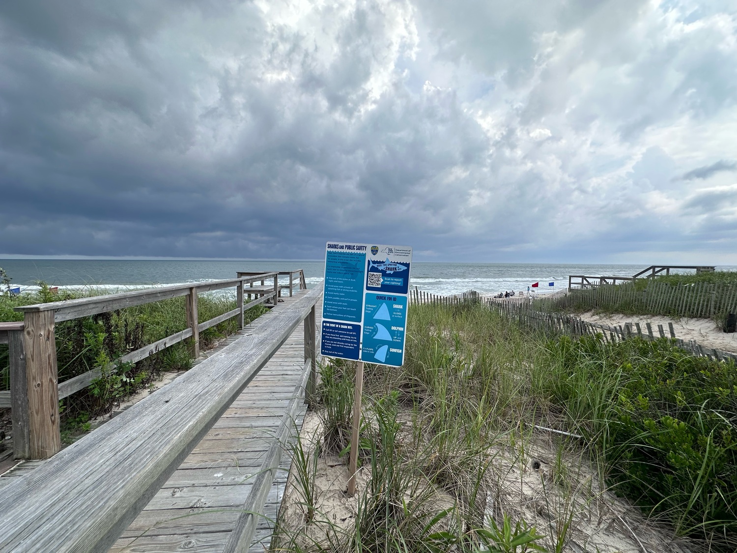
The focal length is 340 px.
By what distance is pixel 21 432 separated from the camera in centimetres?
258

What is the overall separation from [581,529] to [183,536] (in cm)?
249

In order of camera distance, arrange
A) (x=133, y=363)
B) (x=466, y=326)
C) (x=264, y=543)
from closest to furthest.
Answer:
1. (x=264, y=543)
2. (x=133, y=363)
3. (x=466, y=326)

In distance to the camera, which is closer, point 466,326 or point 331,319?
point 331,319

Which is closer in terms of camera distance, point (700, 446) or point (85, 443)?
point (85, 443)

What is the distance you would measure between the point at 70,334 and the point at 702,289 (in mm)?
15905

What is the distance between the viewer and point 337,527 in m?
1.80

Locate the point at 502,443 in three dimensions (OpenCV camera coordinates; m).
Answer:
(1.01, 1.26, 2.56)

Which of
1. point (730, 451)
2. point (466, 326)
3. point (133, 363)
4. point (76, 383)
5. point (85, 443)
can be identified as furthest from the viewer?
point (466, 326)

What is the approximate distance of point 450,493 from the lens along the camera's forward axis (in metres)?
2.37

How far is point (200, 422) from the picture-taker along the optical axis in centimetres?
92

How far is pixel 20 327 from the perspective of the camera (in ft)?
8.20

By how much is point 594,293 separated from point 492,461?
14.7 m

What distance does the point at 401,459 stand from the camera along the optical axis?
209 centimetres

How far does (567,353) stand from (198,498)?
4651mm

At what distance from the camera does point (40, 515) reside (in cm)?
52

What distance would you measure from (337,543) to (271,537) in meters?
0.49

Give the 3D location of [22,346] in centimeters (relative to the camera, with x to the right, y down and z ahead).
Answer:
(-258, 52, 253)

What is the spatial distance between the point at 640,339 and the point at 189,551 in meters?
5.72

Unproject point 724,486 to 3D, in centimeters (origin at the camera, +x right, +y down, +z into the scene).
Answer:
(237, 140, 226)

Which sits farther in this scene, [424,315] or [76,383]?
[424,315]

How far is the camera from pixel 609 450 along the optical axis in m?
2.78

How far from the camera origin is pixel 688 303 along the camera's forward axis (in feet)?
36.8
